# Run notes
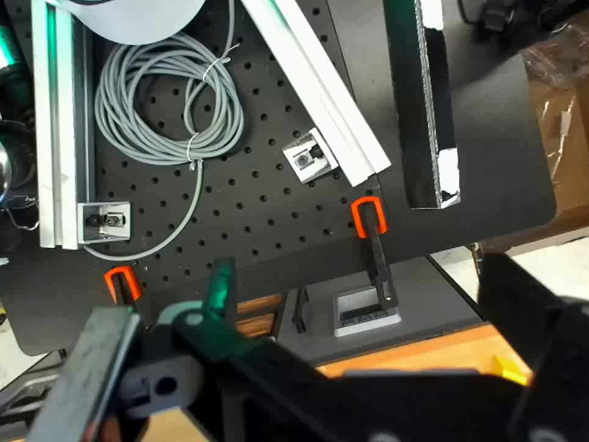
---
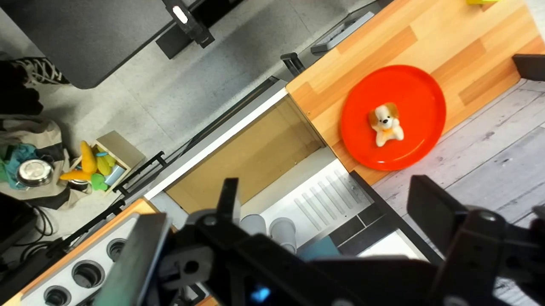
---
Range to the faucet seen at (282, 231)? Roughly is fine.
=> 560 mm.
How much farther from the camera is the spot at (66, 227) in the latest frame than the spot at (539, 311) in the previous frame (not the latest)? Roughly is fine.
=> 1040 mm.
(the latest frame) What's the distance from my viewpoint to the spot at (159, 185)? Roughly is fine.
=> 582 mm.
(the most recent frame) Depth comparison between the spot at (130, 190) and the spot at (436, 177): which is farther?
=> The spot at (130, 190).
